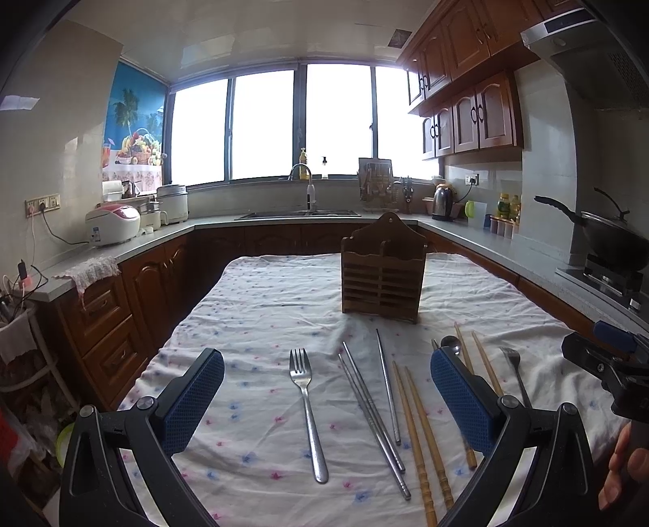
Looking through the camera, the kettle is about 147 cm away.
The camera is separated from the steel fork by 24 cm.
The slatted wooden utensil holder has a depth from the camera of 42 cm.
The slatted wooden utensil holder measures 15 cm across.
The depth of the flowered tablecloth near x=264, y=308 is 48 cm.
